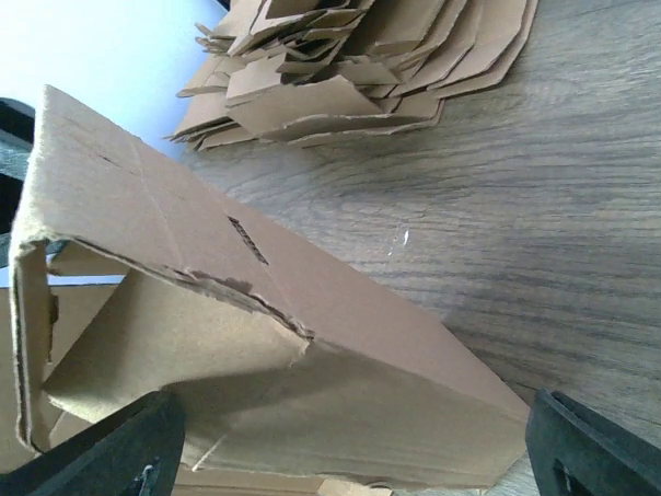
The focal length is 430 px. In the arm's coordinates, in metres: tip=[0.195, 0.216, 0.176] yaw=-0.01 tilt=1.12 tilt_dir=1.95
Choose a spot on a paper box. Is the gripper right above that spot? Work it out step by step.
Paper box: at (304, 371)
Going straight down, the gripper lands at: (566, 471)
Offset right in the picture ≈ -0.009 m
Offset up in the picture ≈ 0.010 m
Picture right, in the arm's axes = (cos(yaw), sin(yaw)) = (cos(-0.01), sin(-0.01)) = (1.000, -0.010)
Picture up, in the arm's axes = (-sin(yaw), cos(yaw)) = (0.010, 1.000)
Move = offset right · picture right + offset up · picture up = -0.009 · (1.000, -0.010) + 0.010 · (0.010, 1.000) = (-0.009, 0.010) m
Goal = tip + move = (0.195, 0.216) + (-0.009, 0.010) = (0.186, 0.226) m
Distance to move = √((-0.009)² + 0.010²) = 0.013 m
Lined up (within 0.02 m)? 0.013 < 0.02, so yes
